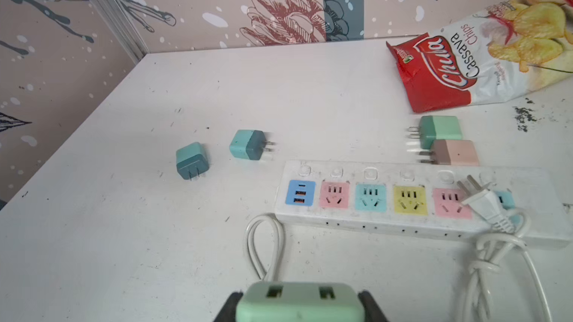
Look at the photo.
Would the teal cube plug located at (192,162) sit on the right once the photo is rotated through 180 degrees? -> Yes.
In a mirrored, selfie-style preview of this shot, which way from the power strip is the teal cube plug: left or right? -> Right.
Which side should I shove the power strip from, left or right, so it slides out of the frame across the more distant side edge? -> Right.
